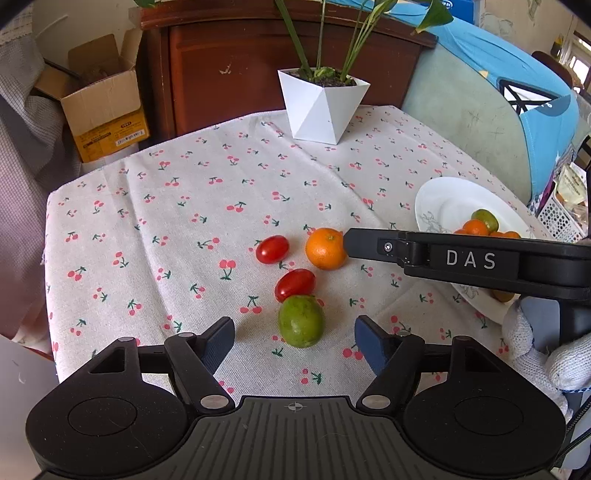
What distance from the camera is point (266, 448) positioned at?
44 millimetres

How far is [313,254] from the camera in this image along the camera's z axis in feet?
0.65

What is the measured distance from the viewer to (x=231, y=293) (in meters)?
0.19

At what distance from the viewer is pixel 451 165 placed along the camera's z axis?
0.35m

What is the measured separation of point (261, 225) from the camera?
9.05 inches

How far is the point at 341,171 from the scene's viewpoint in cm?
29.0

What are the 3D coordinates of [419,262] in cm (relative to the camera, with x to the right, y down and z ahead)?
(5.3, 0.3, 11.1)

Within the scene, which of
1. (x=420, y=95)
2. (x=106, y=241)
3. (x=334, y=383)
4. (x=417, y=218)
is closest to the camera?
(x=334, y=383)

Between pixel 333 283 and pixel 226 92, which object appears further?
pixel 226 92

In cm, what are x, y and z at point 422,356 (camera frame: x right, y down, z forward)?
(4.1, 3.3, 8.1)

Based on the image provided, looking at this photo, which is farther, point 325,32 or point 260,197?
point 325,32

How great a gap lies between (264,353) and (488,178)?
41.7 cm

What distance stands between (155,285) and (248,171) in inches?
6.00

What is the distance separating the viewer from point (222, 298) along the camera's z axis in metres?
0.18

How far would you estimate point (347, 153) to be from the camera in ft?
1.04

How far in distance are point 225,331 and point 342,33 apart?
392 mm

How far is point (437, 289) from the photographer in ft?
0.70

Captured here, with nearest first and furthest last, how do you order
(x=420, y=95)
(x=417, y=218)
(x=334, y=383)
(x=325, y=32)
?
1. (x=334, y=383)
2. (x=417, y=218)
3. (x=325, y=32)
4. (x=420, y=95)

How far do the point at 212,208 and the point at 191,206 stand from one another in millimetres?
19

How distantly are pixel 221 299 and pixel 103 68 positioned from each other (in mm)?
606

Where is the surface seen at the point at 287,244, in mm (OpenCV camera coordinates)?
(-7, -8, 205)

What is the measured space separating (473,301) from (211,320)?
0.20 meters
